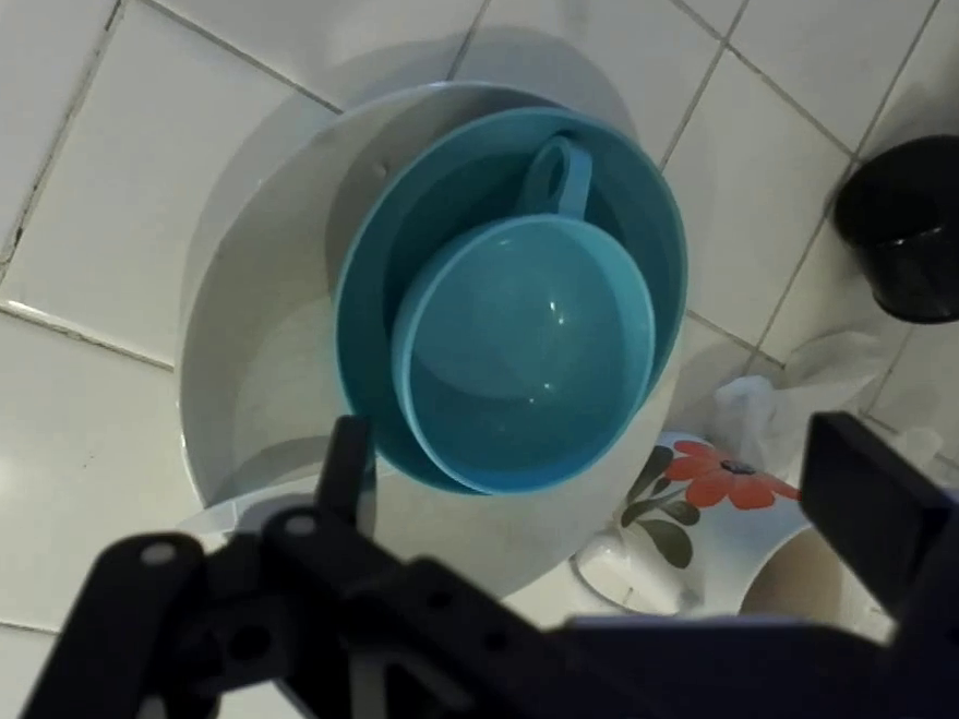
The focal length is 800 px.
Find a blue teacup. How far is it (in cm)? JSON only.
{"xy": [522, 362], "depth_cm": 32.1}
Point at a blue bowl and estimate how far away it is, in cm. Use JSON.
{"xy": [445, 204], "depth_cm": 28.5}
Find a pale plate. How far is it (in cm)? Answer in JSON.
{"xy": [266, 357], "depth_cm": 29.4}
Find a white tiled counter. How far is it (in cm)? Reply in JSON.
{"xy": [47, 467], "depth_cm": 28.6}
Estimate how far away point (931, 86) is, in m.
0.43
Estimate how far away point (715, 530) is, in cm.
33.4
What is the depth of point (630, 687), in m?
0.08
